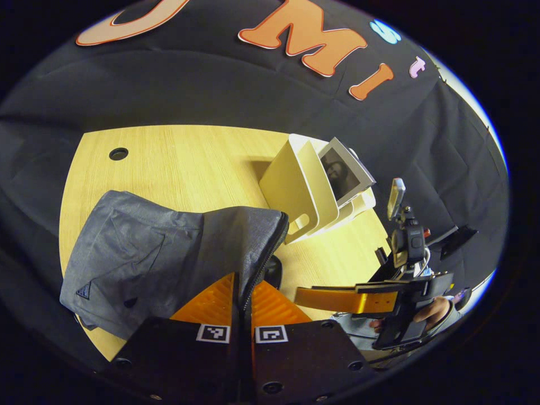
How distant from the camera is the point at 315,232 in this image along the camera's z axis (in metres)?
0.480

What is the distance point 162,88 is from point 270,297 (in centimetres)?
55.5

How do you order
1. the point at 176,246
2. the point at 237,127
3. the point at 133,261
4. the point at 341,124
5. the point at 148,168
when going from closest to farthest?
the point at 133,261 → the point at 176,246 → the point at 148,168 → the point at 237,127 → the point at 341,124

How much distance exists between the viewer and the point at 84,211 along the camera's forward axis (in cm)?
22.6

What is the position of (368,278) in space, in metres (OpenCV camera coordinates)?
(0.385, 0.311, 0.551)

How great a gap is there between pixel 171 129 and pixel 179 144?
9.1cm

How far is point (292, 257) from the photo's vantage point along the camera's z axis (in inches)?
17.37

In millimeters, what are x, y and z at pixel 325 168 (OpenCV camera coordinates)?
(161, -108, 485)

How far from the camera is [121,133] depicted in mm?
375

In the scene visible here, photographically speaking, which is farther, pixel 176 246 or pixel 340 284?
pixel 340 284

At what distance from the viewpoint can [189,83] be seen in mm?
354

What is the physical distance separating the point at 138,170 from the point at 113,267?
0.279 meters

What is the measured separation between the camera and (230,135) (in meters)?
0.599

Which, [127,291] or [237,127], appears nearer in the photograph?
[127,291]

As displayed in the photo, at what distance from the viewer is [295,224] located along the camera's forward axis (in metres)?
0.449

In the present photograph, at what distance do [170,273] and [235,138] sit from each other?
0.536 metres

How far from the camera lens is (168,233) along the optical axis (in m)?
0.294

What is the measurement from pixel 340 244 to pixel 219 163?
48.2 centimetres

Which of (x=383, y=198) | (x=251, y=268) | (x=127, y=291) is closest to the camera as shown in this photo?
(x=251, y=268)

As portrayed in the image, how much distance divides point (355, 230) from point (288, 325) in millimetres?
686

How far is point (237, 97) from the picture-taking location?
0.477 metres

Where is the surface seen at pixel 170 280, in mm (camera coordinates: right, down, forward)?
(-164, 154, 245)

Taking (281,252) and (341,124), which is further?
(341,124)
